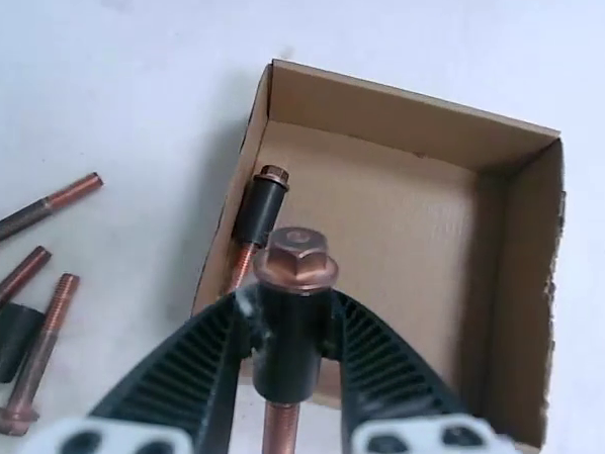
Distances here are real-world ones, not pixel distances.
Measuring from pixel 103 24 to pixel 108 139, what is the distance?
0.250ft

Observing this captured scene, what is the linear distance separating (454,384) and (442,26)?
0.222 metres

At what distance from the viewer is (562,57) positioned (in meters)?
0.306

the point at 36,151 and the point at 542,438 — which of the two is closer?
the point at 542,438

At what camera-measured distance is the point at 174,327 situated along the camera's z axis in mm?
231

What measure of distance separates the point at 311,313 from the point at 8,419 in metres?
0.175

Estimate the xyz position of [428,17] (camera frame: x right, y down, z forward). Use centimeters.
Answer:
(8.3, -13.7, 29.9)

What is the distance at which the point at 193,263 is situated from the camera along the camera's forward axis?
0.241m

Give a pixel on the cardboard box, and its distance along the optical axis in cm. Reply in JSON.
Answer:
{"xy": [409, 113], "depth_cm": 23.6}

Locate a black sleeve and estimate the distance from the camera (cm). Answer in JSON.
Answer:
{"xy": [292, 305], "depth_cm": 10.8}

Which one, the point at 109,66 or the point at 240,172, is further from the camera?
the point at 109,66

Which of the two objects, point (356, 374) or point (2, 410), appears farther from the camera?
point (2, 410)

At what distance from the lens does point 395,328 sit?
238 millimetres

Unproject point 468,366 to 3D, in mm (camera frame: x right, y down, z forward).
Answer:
(86, 72, 236)

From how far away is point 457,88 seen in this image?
28.8cm

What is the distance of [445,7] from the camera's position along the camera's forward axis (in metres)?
0.302

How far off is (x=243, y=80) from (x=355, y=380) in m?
0.222

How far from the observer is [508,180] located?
0.264 meters

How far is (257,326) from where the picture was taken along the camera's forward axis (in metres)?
0.114
